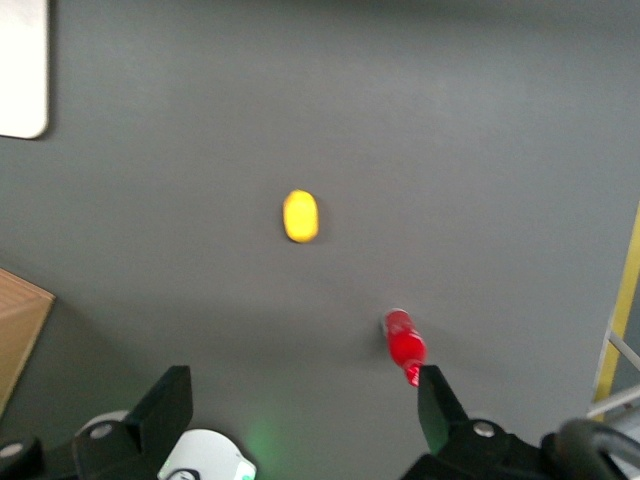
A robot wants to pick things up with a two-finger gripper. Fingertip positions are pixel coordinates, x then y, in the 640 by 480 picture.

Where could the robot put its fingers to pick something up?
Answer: [[280, 216], [322, 216]]

